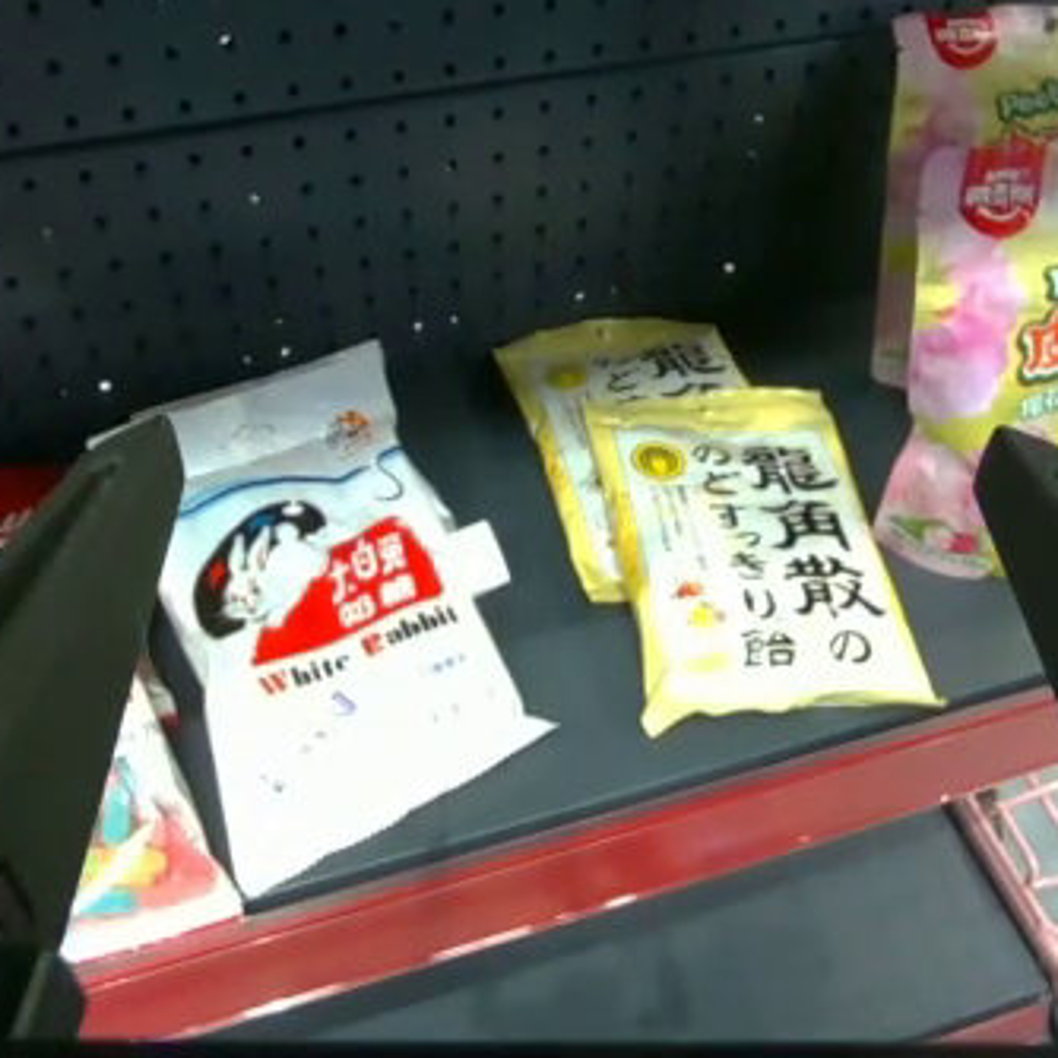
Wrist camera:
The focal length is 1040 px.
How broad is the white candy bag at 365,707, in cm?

12.0 centimeters

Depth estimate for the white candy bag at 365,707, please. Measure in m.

0.421 meters

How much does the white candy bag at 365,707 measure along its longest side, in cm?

20.8 centimeters

